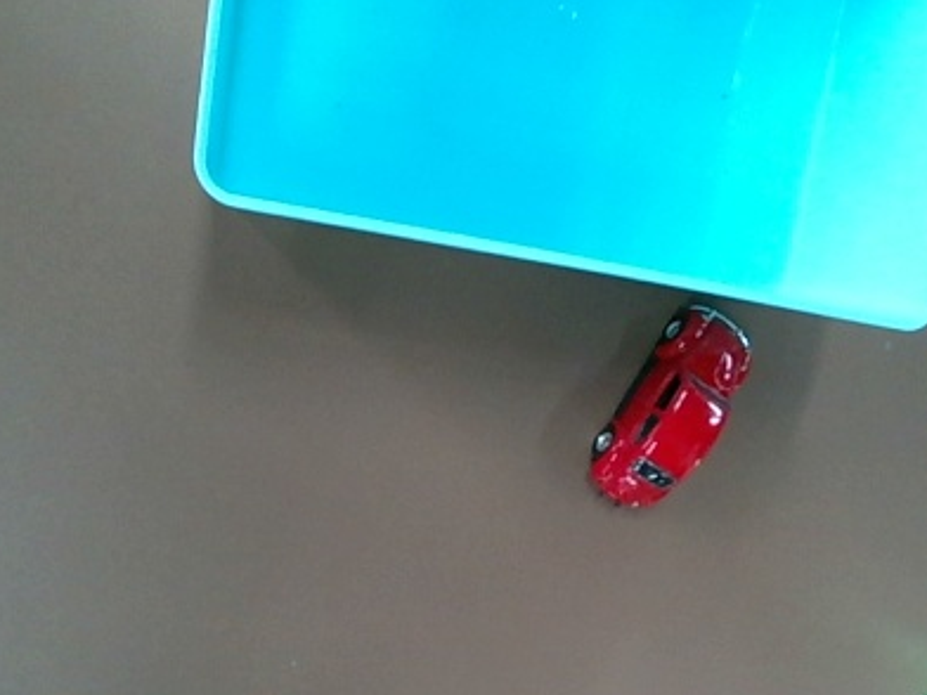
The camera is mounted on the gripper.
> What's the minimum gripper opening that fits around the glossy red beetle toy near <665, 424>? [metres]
approx. 0.049m
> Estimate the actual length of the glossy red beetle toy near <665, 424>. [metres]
approx. 0.105m
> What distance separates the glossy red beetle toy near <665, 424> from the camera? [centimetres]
approx. 44.5cm
